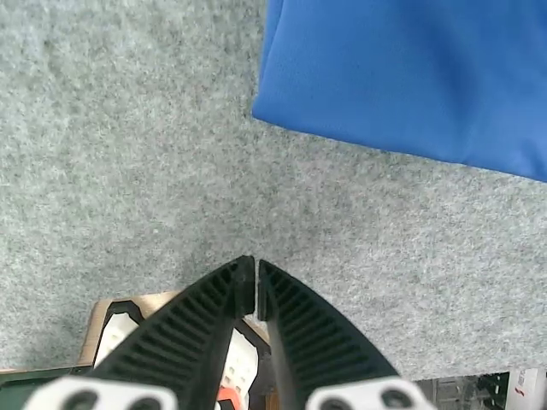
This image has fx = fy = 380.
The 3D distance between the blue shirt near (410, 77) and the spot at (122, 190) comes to 16cm.
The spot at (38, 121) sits 20cm from the camera.
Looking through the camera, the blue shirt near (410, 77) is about 18cm away.
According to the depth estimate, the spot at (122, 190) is 22cm from the camera.
